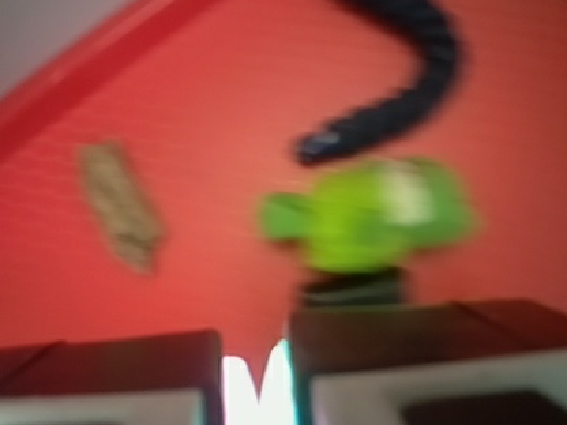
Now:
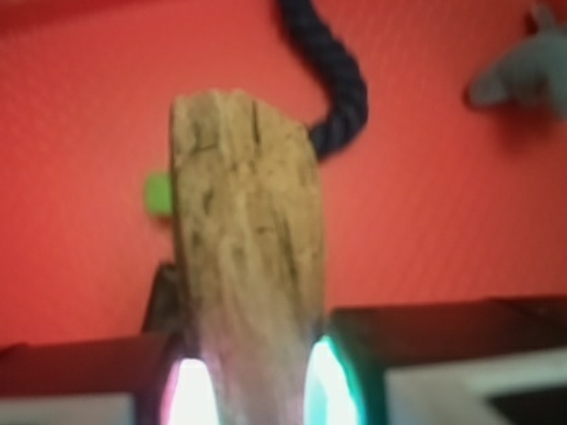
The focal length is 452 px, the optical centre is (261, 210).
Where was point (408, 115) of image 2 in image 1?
[508, 31]
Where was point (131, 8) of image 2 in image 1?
[173, 38]
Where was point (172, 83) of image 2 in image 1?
[242, 98]
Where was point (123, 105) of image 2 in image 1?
[202, 139]
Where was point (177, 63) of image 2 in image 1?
[240, 75]
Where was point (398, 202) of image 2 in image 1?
[533, 132]
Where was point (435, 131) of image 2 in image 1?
[546, 38]
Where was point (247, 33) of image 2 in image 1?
[299, 14]
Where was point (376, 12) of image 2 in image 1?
out of view
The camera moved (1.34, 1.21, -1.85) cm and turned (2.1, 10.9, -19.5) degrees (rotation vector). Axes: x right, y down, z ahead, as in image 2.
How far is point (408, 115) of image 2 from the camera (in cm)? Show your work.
Same point in image 1: (508, 31)
Lens distortion: too large to triangulate
Estimated depth ≈ 22.3 cm
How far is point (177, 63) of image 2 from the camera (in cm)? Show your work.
Same point in image 1: (240, 75)
Lens distortion: small
Corrected for the turn = (240, 75) rotated by (-2.1, -10.9, 19.5) degrees = (199, 77)
Shift in x = 199 - 177 = 22 px
Pixels from centre = 199 - 261 = -62 px
Depth = (focal length * move right - pixels from centre * move ahead) / shift = (452 * 1.34 - (-62) * (-1.85)) / 22 = (605.68 - 114.7) / 22 = 490.98 / 22 = 22.3 cm
